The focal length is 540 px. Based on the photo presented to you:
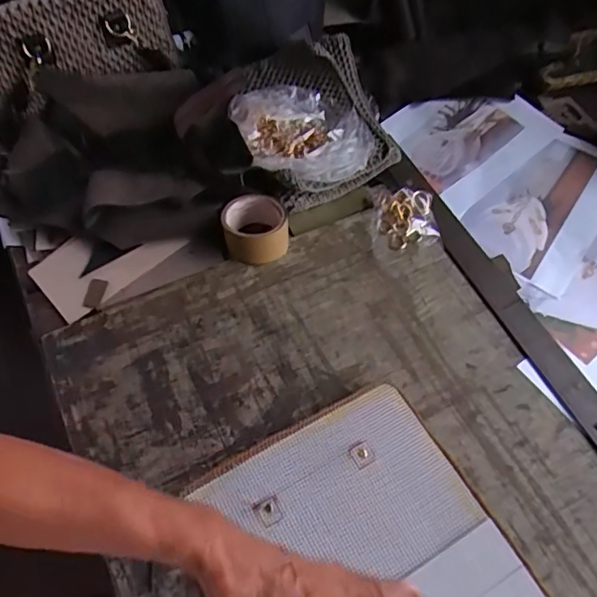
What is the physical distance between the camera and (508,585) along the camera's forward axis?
1.738ft

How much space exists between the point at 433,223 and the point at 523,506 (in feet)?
1.261

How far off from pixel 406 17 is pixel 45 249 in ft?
2.418

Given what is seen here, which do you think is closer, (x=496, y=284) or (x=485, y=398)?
(x=485, y=398)

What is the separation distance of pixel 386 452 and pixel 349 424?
1.93 inches

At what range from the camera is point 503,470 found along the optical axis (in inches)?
23.65

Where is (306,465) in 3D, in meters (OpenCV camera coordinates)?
(0.008, 0.178, 0.573)

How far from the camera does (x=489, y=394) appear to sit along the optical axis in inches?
25.58

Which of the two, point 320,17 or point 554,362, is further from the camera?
point 320,17

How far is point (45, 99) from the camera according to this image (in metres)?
0.811

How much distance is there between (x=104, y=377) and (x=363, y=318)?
0.328 m

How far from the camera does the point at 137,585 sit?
0.534 meters

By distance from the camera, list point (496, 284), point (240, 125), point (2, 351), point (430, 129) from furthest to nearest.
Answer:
point (2, 351) → point (430, 129) → point (240, 125) → point (496, 284)

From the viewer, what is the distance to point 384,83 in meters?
0.995

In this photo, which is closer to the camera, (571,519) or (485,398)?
(571,519)

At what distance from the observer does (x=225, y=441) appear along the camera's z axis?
59.6 centimetres

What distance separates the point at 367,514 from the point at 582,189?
0.600 meters

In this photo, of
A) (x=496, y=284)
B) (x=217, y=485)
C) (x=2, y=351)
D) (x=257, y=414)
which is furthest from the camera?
(x=2, y=351)

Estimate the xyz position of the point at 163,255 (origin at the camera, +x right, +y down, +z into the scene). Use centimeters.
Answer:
(-18.3, -5.8, 72.8)

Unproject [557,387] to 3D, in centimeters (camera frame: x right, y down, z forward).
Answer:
(31.7, 10.9, 65.7)

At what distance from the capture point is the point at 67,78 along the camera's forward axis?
801mm

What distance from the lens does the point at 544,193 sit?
826 millimetres

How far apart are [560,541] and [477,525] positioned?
0.305 ft
